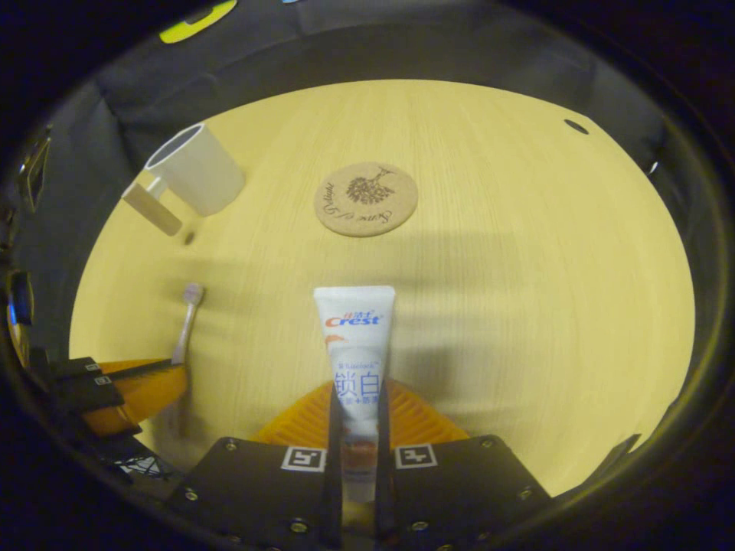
How far is pixel [314, 335] from where the picture was taken, in centimeters? A rough figure will do. 18 cm
How far is pixel [470, 221] from where the picture was taken, in centimeters? A rough figure will do. 20 cm
How far is pixel [259, 424] from where the picture was taken, in centimeters? A rough figure will do. 16 cm
How far is pixel [558, 206] from where the picture was taken, in centimeters? A rough figure will do. 19 cm
How far is pixel [436, 147] from where the picture was taken, in centimeters? A rough figure will do. 25 cm
How far is pixel [259, 284] from where the picture was taken, in centimeters? A rough figure will do. 21 cm
How far from pixel [259, 424] is pixel [314, 335], in centimeters? A rough figure will do. 10 cm
Where along the depth axis is pixel [431, 177], counting from the camera, in centimeters? A rough figure will do. 23 cm
